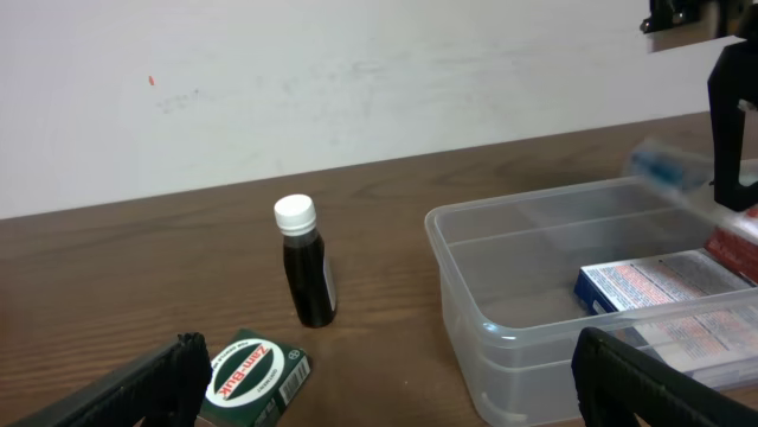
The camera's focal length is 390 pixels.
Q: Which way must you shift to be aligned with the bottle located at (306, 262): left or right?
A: left
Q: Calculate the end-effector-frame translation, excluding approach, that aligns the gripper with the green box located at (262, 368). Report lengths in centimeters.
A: left 8.4, then down 14.3
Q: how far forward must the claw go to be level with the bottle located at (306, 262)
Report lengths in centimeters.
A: 18.1
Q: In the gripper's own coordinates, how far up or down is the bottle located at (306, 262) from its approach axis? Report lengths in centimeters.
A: down 9.3
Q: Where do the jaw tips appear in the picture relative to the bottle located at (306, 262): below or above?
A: below
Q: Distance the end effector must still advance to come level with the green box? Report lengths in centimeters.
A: 12.3
